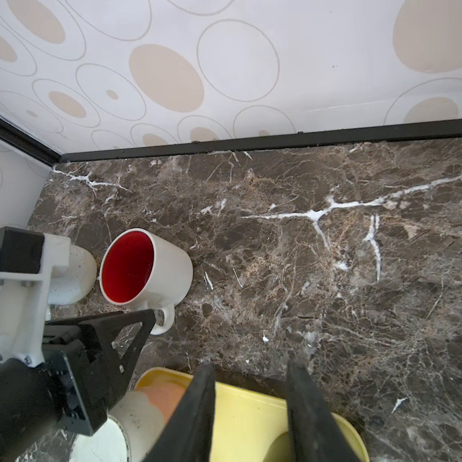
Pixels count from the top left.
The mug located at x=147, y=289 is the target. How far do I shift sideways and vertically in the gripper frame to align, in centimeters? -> 11.1 cm to the left, 9.6 cm down
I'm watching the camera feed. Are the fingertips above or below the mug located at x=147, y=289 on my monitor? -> below
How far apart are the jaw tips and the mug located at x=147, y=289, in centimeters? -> 22.0 cm
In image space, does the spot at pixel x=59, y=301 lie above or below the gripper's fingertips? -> above
